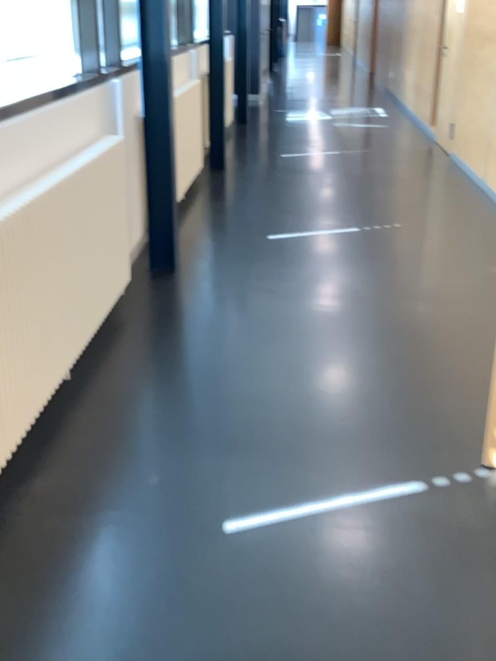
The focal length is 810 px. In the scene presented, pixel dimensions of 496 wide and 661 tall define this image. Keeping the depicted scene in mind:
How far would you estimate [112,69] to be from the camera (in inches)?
160

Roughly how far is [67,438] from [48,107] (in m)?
1.28

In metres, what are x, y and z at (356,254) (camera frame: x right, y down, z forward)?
(0.67, -0.47, 4.92)

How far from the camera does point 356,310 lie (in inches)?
160

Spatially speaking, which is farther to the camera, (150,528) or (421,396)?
(421,396)

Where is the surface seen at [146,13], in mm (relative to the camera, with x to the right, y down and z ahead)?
(-522, -1631, 4126)

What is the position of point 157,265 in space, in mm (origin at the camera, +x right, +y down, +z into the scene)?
(-517, -372, 4619)

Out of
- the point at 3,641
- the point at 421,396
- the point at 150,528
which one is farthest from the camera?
the point at 421,396

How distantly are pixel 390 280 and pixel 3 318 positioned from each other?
2548 mm

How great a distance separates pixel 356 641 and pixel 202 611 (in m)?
0.39

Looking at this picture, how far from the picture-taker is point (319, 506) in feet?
8.19

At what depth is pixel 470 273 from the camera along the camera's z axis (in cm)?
452

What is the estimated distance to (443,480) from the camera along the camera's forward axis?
2.65 metres

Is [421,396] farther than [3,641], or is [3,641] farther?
[421,396]

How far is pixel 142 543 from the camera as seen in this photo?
2.32 metres

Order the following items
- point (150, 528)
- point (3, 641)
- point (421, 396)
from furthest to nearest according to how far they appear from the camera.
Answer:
point (421, 396) > point (150, 528) > point (3, 641)

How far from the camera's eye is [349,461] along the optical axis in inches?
109

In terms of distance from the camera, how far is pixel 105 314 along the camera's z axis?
3890mm

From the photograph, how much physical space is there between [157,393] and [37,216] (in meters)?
0.87

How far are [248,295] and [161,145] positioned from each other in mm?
951

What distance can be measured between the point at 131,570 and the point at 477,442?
134 cm

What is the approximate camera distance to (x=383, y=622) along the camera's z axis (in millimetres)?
2028
